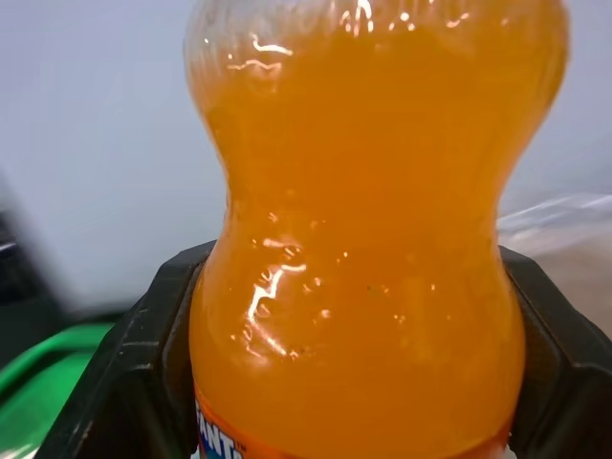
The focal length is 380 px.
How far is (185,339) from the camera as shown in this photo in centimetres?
6.3

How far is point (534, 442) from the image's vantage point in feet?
0.205

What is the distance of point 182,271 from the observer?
70mm

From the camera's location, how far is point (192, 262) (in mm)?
72

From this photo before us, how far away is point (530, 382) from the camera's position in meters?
0.063

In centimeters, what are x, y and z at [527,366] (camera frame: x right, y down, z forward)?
(3.8, 2.3, 6.3)

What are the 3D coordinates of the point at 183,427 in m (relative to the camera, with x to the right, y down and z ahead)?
(-0.020, 0.033, 0.061)

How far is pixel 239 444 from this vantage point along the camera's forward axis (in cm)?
6.0

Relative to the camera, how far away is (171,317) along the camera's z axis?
0.204 feet

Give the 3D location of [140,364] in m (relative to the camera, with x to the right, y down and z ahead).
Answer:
(-0.025, 0.020, 0.056)

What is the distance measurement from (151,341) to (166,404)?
0.033 feet

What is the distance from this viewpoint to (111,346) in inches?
2.35

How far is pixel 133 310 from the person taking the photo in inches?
2.55
